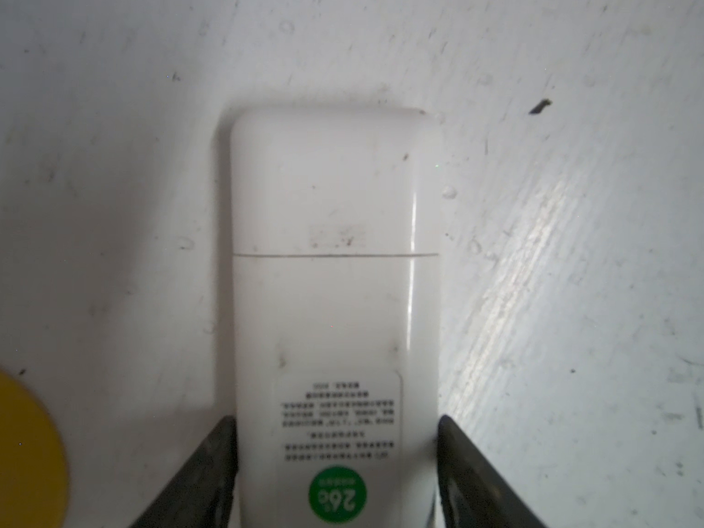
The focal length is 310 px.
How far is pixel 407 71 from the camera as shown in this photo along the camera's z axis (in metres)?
0.087

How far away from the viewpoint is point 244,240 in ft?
0.250

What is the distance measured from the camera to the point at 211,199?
8.8 centimetres

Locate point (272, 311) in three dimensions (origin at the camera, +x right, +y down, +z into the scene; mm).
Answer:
(-20, 11, 76)

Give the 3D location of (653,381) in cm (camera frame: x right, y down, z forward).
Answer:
(9.4, 3.4, 10.3)

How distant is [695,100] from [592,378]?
0.082 meters

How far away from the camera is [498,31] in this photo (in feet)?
0.286

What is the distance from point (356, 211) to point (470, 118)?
44mm

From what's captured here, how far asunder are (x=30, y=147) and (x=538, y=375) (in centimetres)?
16.4

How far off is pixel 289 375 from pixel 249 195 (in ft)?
0.140

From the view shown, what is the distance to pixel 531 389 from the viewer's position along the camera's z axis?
10.1 cm

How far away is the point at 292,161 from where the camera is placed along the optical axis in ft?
0.247

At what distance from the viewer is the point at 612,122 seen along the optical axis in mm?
93

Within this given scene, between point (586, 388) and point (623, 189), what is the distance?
0.189ft

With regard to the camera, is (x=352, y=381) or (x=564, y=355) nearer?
(x=352, y=381)

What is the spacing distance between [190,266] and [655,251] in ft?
0.457

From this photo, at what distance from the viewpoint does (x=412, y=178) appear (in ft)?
0.254

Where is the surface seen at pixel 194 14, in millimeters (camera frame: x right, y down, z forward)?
(-44, -65, 81)

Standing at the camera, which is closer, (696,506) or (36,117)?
(36,117)

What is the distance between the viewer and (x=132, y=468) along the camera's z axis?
0.096 meters
